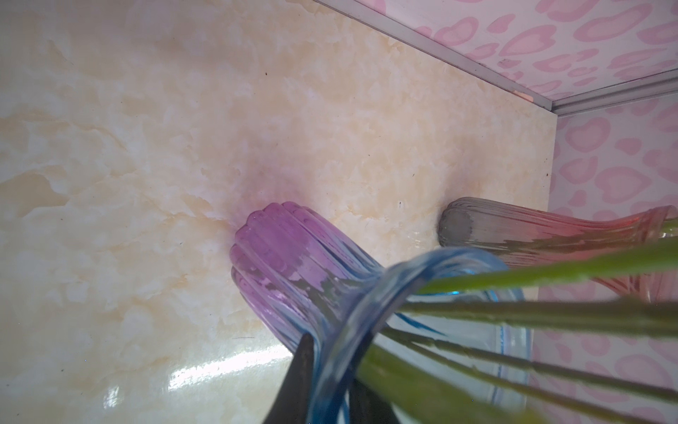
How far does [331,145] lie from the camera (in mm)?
296

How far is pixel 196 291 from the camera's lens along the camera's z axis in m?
0.240

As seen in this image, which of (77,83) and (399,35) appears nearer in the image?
(77,83)

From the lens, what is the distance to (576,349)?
1.823ft

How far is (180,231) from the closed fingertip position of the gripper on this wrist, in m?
0.201

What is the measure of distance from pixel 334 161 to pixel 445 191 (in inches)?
8.39

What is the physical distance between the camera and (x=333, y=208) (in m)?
0.303

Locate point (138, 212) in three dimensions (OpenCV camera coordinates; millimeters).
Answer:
(-173, 1, 214)

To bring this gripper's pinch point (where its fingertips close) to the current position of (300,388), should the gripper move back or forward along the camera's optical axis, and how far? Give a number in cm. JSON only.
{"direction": "back", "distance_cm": 2.8}

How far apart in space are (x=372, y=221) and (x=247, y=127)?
194mm

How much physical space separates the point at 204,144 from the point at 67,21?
0.123 m

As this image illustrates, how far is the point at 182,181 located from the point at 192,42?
0.402 ft

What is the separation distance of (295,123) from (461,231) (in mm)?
280

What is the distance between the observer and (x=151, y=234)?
220 millimetres

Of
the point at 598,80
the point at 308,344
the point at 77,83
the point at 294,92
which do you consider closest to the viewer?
the point at 308,344

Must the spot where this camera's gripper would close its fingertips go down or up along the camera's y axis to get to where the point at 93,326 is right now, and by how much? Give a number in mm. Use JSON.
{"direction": "down", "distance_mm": 43}

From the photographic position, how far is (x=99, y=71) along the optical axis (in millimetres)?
196

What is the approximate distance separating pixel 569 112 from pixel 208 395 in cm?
86.2

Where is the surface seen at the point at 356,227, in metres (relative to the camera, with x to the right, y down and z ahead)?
(0.036, 0.019, 0.321)

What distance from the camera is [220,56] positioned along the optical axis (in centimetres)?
23.5

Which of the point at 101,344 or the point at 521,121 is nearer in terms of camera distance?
the point at 101,344

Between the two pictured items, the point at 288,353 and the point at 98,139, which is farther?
the point at 288,353

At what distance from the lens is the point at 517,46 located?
388 millimetres

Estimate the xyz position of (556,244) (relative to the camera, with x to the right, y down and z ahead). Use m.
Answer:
(0.261, 0.036, 0.273)

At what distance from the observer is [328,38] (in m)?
0.284

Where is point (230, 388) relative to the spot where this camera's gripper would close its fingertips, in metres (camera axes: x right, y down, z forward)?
(-0.109, 0.132, 0.168)

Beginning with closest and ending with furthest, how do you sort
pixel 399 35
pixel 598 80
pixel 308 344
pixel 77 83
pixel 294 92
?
1. pixel 308 344
2. pixel 77 83
3. pixel 294 92
4. pixel 399 35
5. pixel 598 80
